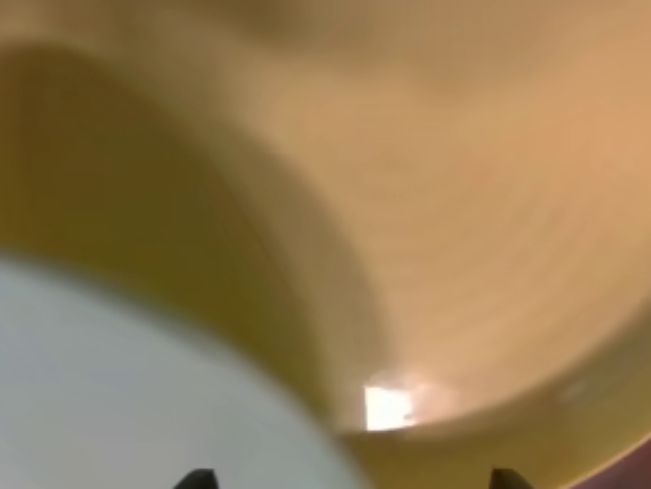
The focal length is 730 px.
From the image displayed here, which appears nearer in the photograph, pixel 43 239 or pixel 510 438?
pixel 43 239

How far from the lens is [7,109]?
15.3 centimetres

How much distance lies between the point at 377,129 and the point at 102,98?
0.06 m

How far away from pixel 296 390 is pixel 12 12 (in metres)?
0.10

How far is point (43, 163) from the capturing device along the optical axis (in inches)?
6.19

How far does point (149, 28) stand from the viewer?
153 millimetres

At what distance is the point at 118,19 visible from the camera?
152 millimetres

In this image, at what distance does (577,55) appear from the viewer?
165 mm

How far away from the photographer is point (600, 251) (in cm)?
17.8

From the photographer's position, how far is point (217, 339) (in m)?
0.17

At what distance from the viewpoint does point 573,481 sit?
0.576 feet

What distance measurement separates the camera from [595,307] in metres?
0.18

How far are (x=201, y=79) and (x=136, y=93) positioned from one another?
0.01 meters

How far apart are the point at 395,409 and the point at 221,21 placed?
100 millimetres

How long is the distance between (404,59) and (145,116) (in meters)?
0.06

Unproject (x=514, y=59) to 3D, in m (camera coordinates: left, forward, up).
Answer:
(-0.042, 0.163, 0.041)

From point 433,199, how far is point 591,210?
0.04 m

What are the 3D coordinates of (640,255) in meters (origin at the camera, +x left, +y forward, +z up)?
(-0.079, 0.179, -0.003)

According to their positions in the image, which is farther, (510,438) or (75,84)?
(510,438)

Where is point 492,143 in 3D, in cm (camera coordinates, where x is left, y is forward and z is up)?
(-3.9, 16.8, 2.3)

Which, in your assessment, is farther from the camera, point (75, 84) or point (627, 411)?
point (627, 411)
